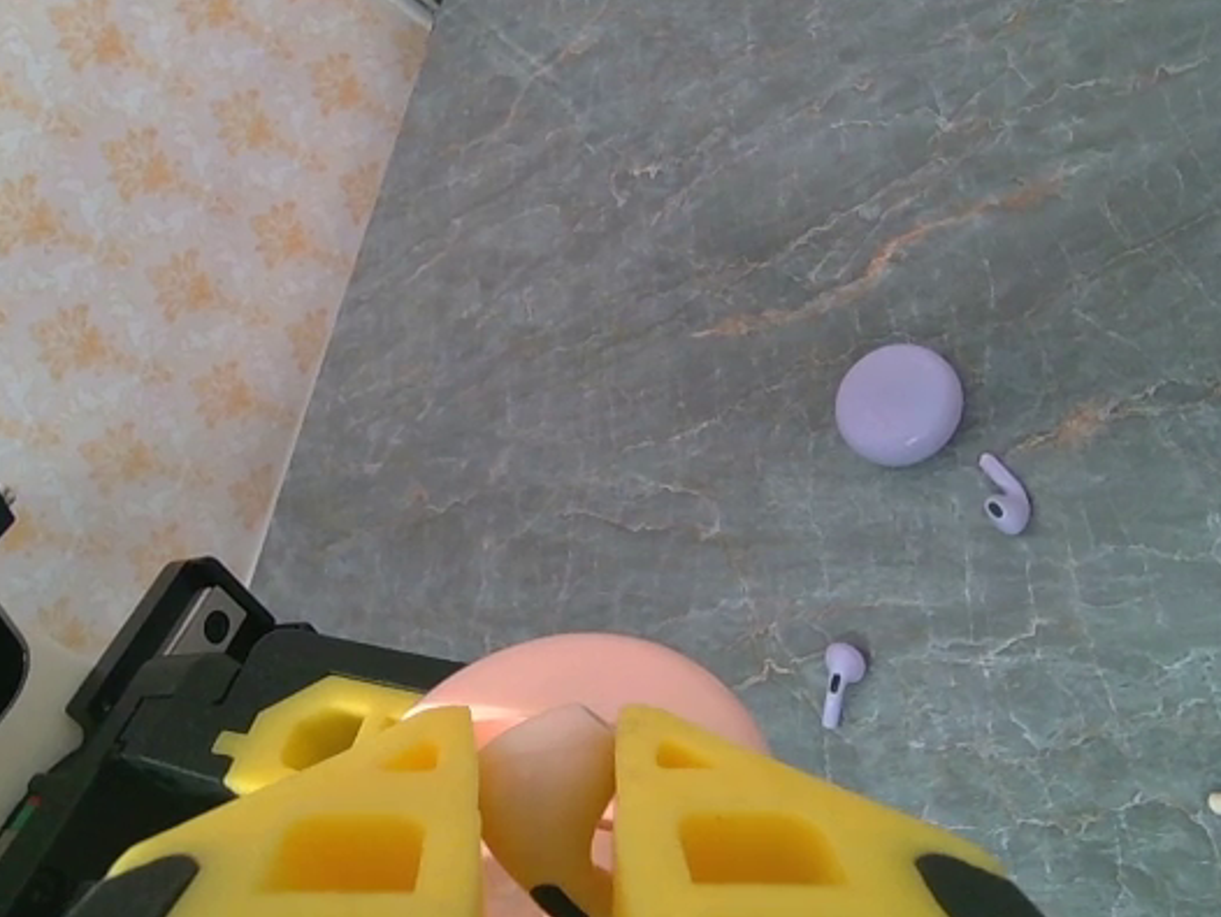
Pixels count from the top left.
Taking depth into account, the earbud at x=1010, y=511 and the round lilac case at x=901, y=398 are 5.9 centimetres apart.
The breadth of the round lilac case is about 4.7 centimetres.
